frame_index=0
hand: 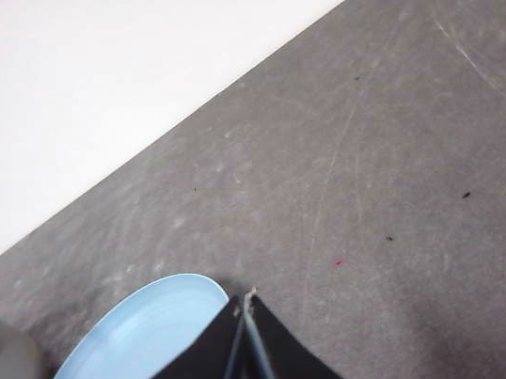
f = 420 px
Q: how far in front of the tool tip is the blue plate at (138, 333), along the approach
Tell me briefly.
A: 19.4 centimeters ahead.
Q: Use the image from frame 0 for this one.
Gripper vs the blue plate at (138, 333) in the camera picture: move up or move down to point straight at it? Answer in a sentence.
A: Move down in the image.
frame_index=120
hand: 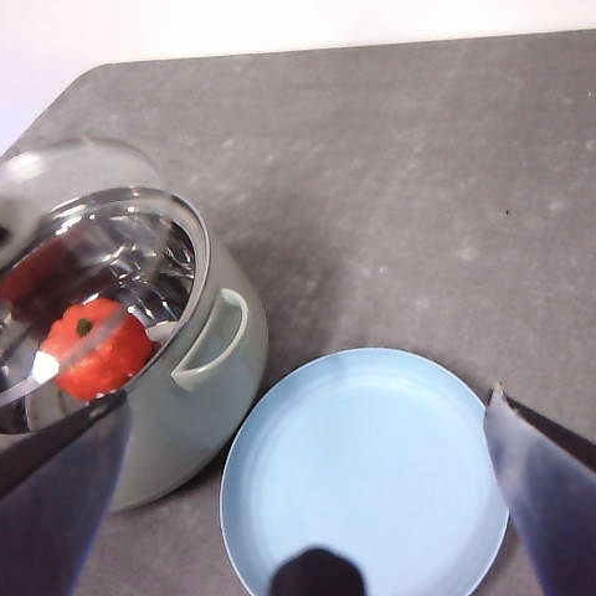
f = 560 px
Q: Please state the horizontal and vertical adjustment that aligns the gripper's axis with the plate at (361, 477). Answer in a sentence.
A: I'd say 3.8 centimeters right and 19.3 centimeters down.
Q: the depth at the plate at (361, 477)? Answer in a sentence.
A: It's about 40.0 centimeters away.
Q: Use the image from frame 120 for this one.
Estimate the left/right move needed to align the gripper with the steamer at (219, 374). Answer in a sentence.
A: My estimate is 6.1 centimeters left.
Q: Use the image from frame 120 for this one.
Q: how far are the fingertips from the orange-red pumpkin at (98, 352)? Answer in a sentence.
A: The gap is 32.8 centimeters.
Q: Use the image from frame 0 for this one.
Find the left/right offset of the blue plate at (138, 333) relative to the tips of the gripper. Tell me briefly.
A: 9.1 centimeters left, approximately.
